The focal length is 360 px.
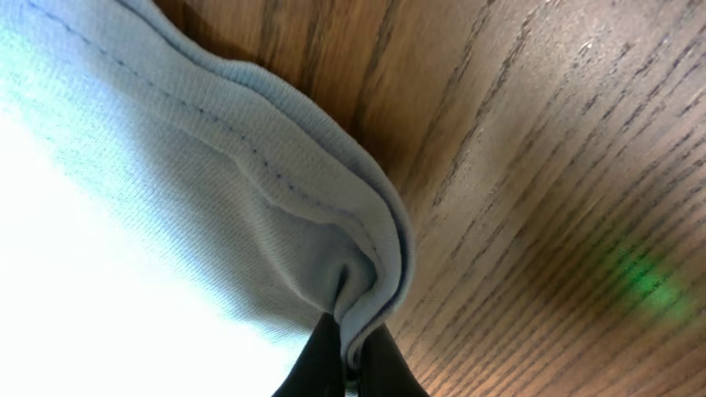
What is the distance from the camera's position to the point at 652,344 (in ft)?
0.319

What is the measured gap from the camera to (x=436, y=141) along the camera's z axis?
0.216 feet

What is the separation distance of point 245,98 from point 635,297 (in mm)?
101

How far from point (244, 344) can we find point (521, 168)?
0.088 meters

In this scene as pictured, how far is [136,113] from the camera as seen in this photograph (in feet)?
0.209

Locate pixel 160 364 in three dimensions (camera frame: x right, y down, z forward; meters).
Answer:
(-0.060, 0.053, 0.113)

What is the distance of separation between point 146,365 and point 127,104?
3.56 inches

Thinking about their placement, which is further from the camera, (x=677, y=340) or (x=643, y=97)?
(x=677, y=340)

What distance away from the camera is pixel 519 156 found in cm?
6.7

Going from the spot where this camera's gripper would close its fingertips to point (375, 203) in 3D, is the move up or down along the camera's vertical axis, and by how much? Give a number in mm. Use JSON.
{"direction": "up", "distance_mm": 34}

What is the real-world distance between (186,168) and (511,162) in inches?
2.46

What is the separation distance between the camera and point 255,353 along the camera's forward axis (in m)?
0.107

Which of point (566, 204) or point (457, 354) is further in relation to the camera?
point (457, 354)

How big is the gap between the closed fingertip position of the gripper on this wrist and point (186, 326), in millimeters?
46

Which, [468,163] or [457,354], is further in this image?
[457,354]

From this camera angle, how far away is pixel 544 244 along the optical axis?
7.9 centimetres

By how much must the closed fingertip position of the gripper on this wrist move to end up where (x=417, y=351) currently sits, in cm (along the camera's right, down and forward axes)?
(2.0, 1.0, 0.8)

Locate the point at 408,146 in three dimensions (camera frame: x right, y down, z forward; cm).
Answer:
(1.1, -1.0, 6.7)

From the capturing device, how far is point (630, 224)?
0.244 feet

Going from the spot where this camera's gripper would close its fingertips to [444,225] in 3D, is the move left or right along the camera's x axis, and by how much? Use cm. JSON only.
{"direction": "right", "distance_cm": 2.0}

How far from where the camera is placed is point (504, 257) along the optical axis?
8.1 cm

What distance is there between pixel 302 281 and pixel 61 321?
0.247 ft

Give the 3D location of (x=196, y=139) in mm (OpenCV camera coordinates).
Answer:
(-28, -11, 66)

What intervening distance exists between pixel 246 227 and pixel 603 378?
11.5 centimetres

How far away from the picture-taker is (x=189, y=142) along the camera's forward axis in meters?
0.067
